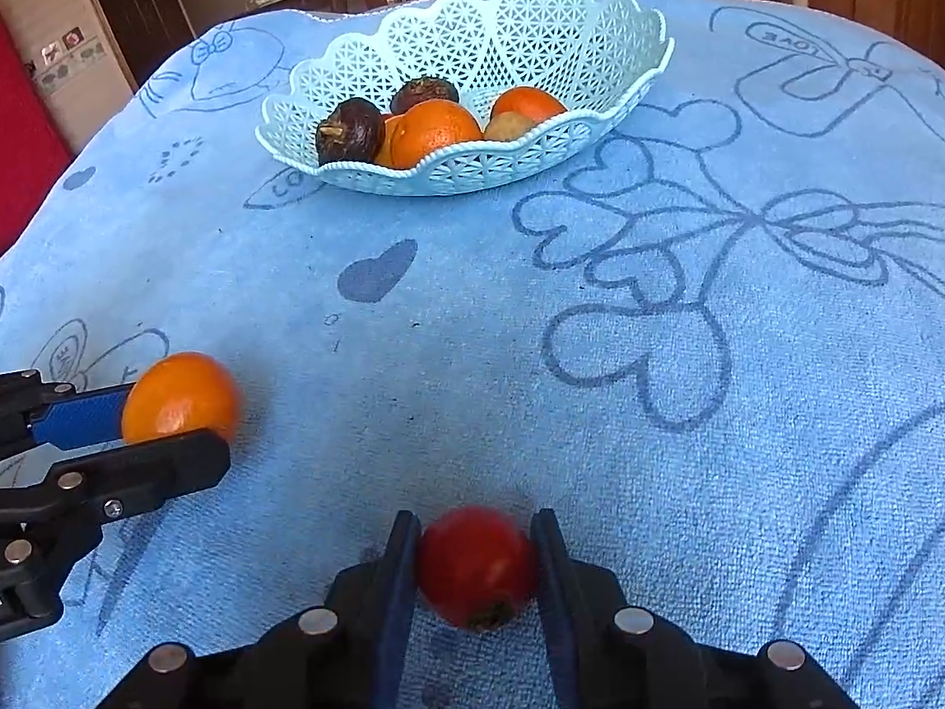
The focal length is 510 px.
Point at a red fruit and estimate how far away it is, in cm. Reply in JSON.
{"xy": [472, 560], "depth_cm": 10.6}
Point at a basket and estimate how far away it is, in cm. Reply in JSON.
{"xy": [596, 55], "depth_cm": 24.2}
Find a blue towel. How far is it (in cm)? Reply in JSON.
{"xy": [789, 345], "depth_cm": 14.3}
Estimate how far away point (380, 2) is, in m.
1.620
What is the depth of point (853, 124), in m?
0.206
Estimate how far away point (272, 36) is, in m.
0.427
